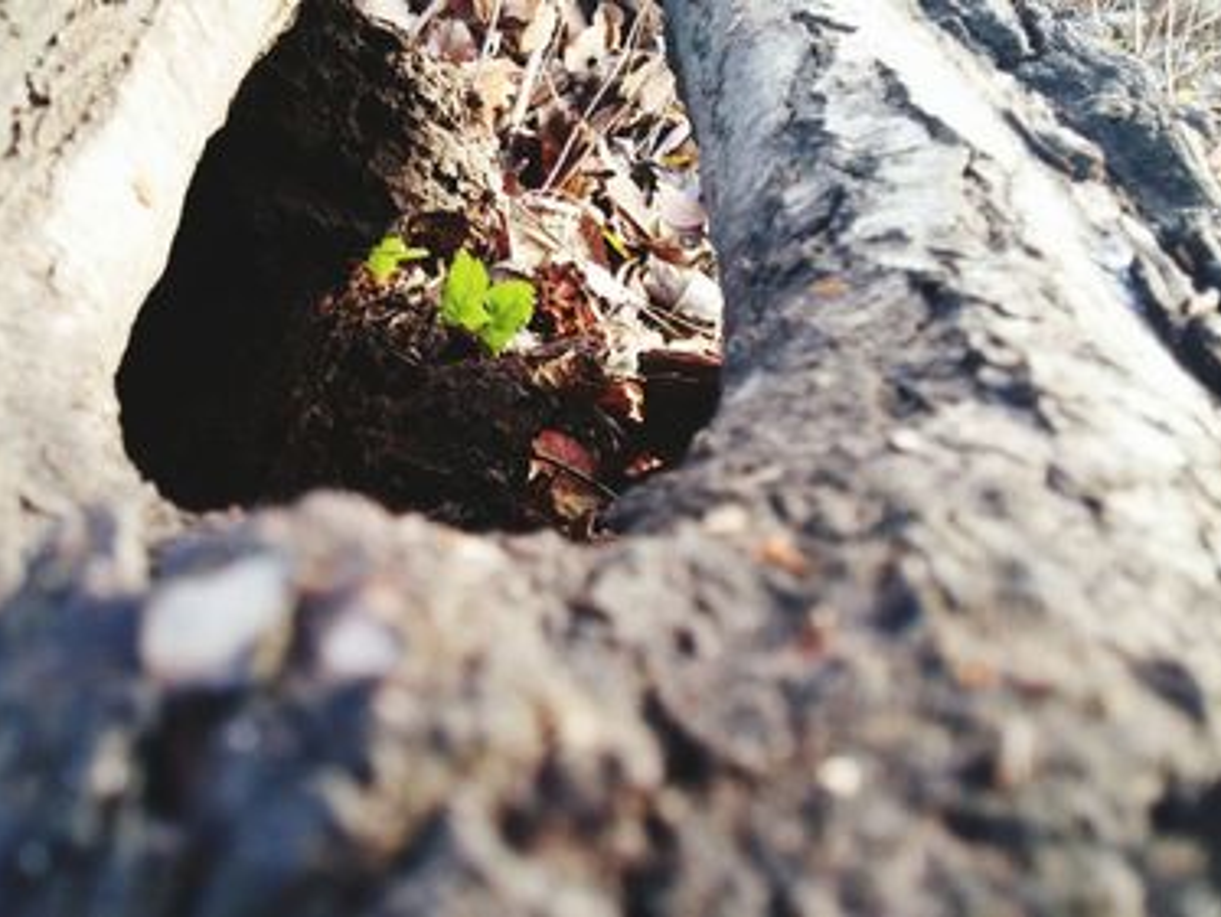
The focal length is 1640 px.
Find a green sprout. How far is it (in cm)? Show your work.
Pixel: (484, 301)
Endpoints: (448, 275), (520, 331)
Size in pixels = √((520 − 448)² + (331 − 275)²) = 91 px
Actual size ≈ 2.4 cm
Depth = focal length × actual size / size in pixels = 1640 × 2.4 / 91 = 43.3 cm
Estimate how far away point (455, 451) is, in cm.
41.0
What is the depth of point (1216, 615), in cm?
23.8
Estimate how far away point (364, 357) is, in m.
0.437
